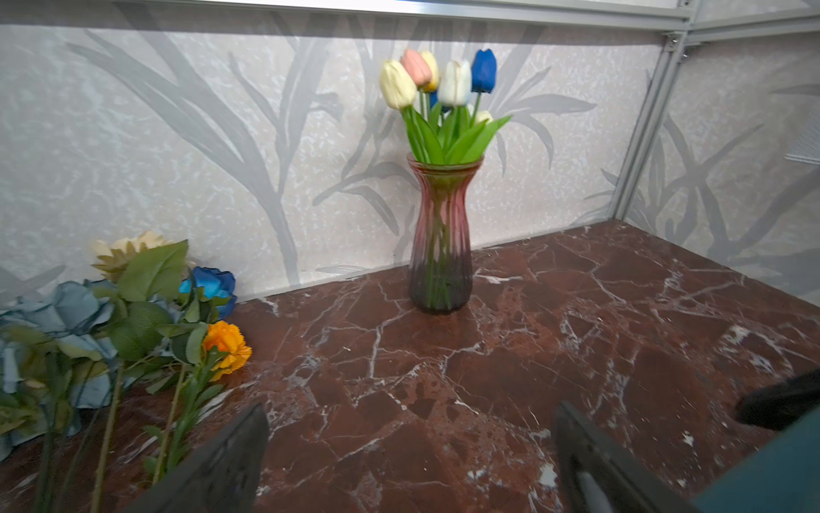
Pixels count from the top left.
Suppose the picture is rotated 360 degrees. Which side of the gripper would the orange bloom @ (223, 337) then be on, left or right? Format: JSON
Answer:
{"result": "left"}
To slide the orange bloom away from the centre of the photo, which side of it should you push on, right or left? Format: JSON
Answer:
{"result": "right"}
